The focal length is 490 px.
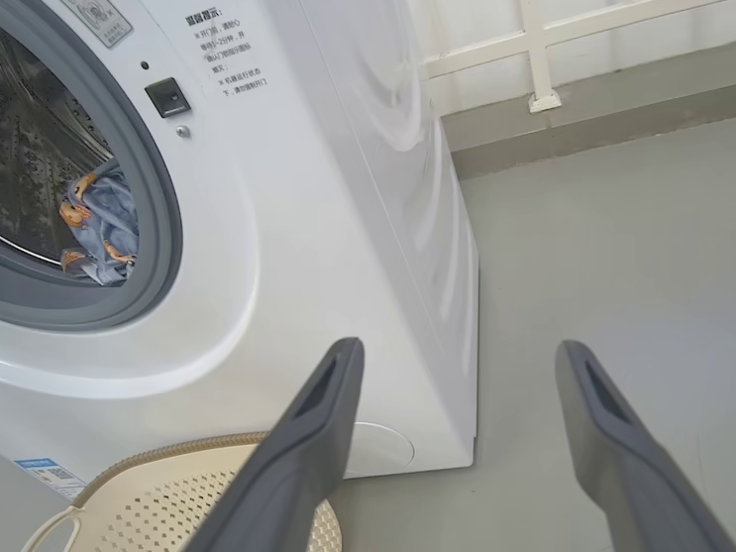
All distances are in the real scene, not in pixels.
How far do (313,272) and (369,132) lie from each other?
114mm

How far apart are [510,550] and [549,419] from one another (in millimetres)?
143

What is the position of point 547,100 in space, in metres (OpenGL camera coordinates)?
(0.374, 0.368, -0.958)

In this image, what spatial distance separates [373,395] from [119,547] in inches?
14.00

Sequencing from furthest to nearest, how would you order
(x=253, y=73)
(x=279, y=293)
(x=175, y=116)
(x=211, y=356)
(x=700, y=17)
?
(x=700, y=17) > (x=211, y=356) > (x=279, y=293) > (x=175, y=116) > (x=253, y=73)

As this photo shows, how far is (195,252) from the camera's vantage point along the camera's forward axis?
1.315ft

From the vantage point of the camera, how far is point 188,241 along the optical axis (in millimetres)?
396

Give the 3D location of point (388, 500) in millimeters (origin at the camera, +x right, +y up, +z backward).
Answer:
(24, -244, -525)

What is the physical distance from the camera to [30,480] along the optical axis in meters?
0.81

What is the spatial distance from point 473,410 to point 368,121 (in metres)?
0.33

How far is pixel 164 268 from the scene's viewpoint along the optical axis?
41.5cm

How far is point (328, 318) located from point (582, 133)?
752 millimetres

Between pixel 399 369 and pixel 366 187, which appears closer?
pixel 366 187

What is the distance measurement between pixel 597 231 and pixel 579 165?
0.24m

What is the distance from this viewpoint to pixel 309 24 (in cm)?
30.3

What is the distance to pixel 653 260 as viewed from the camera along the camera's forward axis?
2.060ft

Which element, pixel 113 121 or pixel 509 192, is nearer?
pixel 113 121

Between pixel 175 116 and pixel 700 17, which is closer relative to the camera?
pixel 175 116

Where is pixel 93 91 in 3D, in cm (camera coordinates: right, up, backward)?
(-17.2, 11.7, -32.7)

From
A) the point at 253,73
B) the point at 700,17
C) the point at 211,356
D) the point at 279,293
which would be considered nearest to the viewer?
the point at 253,73

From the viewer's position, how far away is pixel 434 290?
1.546 feet

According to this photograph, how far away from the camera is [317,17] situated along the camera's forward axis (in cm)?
31.5

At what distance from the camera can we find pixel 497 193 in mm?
941
